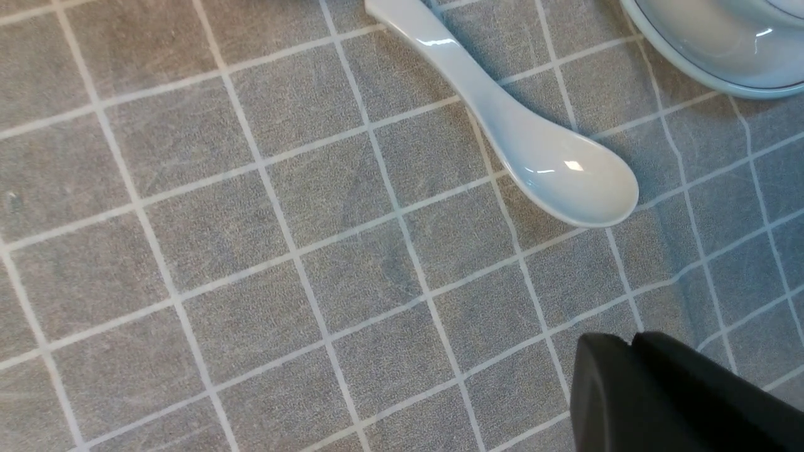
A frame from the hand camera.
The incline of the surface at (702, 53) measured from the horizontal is 9°.
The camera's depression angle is 74°.
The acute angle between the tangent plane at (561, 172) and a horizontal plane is 20°.
